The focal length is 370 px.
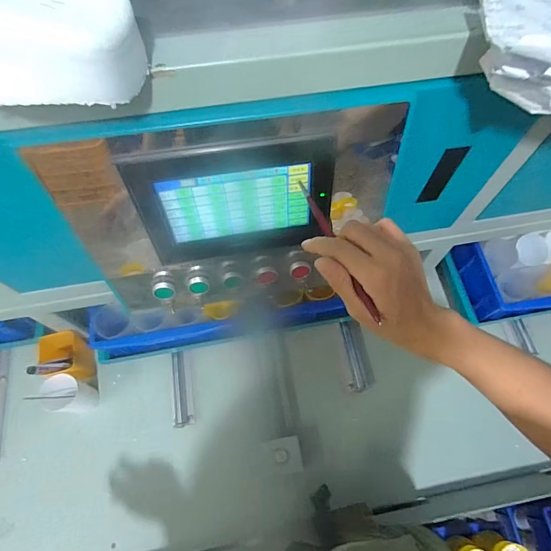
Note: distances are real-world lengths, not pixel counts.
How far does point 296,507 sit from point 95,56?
2.194ft

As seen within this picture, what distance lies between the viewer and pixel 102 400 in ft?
2.455

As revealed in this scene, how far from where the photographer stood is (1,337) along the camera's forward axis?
71.8 cm

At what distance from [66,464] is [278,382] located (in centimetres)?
41.6

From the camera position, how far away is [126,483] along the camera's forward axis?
68.3 centimetres

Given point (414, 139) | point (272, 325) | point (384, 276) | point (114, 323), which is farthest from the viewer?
point (272, 325)

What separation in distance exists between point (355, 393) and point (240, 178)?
52.2cm

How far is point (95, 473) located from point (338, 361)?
497 millimetres

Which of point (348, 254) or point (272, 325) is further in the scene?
point (272, 325)

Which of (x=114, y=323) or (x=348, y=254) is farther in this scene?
(x=114, y=323)

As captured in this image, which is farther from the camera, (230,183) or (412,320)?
(230,183)

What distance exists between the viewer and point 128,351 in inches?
27.14

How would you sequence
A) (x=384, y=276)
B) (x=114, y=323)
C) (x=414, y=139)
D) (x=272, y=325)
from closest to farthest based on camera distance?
1. (x=384, y=276)
2. (x=414, y=139)
3. (x=114, y=323)
4. (x=272, y=325)

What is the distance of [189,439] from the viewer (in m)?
0.716

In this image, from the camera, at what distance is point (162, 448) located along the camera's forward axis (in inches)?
27.98

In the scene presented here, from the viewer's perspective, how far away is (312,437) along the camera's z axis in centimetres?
70.6

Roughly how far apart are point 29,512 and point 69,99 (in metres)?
0.743

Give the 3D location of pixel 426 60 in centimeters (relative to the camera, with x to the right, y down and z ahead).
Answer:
(13.3, -18.9, 32.9)

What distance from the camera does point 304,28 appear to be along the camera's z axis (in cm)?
33.8

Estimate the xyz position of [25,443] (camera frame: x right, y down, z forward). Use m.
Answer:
(-0.466, 0.316, 0.713)

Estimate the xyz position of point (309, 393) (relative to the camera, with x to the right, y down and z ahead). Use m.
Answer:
(0.068, 0.234, 0.732)

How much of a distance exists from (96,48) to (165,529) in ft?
2.354

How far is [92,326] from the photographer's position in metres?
0.655
